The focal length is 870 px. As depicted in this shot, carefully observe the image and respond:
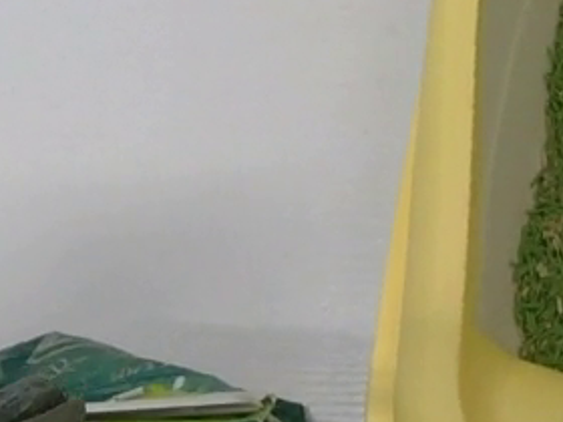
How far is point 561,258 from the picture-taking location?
32.3cm

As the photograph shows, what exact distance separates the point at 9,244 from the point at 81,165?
0.196 ft

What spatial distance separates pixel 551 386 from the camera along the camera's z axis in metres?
0.241

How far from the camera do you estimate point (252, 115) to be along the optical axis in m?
0.439

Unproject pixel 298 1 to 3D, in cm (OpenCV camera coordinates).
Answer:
(1.0, -10.5, 45.0)

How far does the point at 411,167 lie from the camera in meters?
0.259

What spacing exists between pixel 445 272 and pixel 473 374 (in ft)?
0.099

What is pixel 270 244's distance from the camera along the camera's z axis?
40.7 cm

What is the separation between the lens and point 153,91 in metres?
0.477

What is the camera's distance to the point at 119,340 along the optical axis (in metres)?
0.429

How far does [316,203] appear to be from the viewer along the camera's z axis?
1.319ft

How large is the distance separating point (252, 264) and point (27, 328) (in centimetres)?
13.7

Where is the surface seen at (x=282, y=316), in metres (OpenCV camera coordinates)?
(0.001, 0.048, 0.390)

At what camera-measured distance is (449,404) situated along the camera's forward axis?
0.235 metres

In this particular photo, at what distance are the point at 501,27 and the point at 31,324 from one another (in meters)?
0.283

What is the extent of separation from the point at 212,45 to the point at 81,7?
10.4cm

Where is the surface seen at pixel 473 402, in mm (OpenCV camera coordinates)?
(54, 54, 237)
